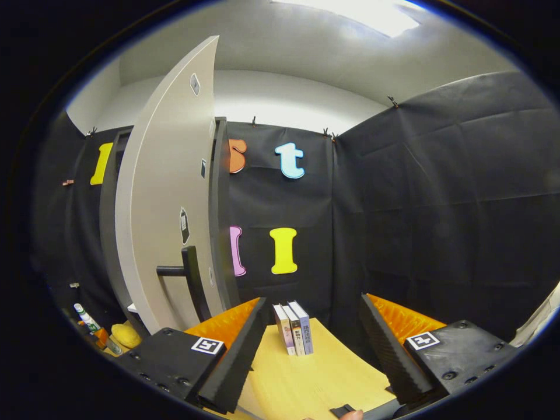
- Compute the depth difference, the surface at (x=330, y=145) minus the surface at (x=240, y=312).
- 1021 mm, approximately.
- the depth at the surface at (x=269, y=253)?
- The surface at (x=269, y=253) sits about 918 mm away.
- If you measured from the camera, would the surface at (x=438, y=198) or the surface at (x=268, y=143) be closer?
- I'd say the surface at (x=438, y=198).
